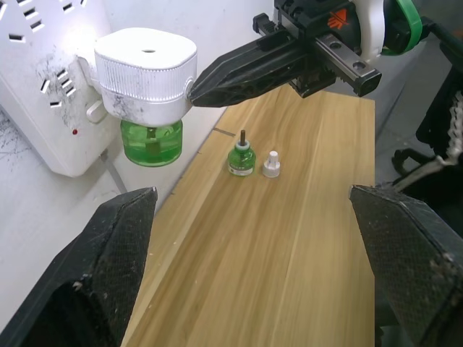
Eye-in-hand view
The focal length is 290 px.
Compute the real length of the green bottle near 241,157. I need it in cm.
7.0 centimeters

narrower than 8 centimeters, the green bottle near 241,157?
yes

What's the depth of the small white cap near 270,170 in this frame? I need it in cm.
44.3 centimeters

